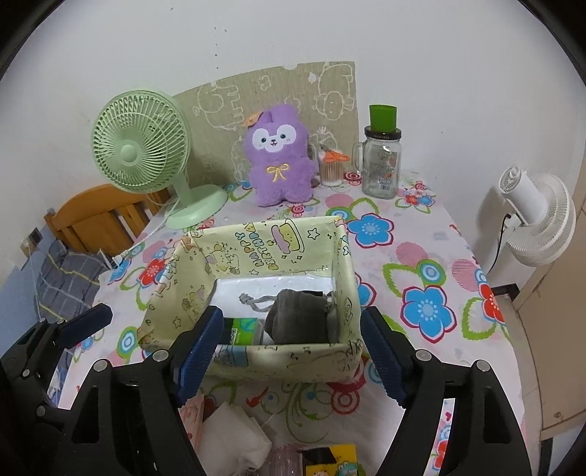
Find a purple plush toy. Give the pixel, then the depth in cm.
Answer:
(280, 154), 41.1 cm

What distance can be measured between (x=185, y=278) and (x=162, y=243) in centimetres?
24.6

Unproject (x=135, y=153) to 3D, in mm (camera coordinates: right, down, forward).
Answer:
(-269, -168, 294)

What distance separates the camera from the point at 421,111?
15.64 inches

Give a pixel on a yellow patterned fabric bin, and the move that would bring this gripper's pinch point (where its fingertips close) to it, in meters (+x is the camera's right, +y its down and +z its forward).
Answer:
(256, 249), offset (-0.044, -0.038, 0.145)

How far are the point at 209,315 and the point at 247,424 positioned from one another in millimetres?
143

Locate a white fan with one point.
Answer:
(538, 223)

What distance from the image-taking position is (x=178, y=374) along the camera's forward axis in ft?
0.210

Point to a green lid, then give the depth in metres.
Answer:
[382,119], 0.326 metres

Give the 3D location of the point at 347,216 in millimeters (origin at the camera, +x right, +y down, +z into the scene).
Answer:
(103, -63, 401)

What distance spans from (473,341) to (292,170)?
16.34 inches

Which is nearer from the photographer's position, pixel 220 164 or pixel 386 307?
pixel 386 307

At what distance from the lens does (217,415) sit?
0.174 m

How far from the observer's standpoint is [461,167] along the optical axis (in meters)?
0.470

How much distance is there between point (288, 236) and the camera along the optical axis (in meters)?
0.259

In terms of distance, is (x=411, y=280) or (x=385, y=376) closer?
(x=385, y=376)

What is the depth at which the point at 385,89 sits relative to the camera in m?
0.379

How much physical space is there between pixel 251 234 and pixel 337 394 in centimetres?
20.2

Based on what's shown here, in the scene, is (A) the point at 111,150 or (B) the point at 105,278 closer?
(A) the point at 111,150

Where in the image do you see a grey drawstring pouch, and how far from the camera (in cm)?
(301, 317), 20.9 cm

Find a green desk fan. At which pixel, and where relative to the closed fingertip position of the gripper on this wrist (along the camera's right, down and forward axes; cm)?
(140, 146), offset (-25.7, -21.4, 16.1)

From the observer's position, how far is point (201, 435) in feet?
0.516

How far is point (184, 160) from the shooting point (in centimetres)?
36.1
